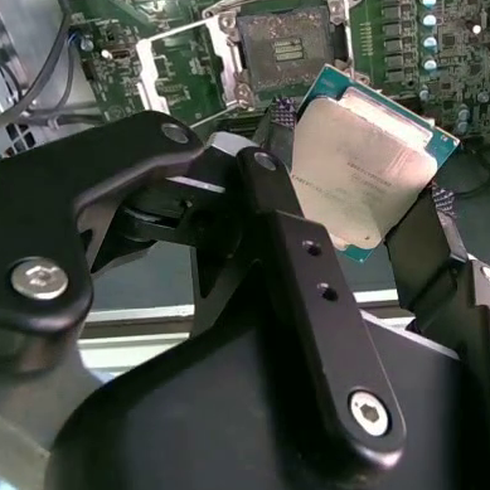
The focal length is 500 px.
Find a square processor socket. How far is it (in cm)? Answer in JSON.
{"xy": [286, 44], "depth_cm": 32.8}
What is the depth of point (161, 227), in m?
0.102
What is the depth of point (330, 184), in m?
0.147
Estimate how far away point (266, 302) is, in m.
0.082
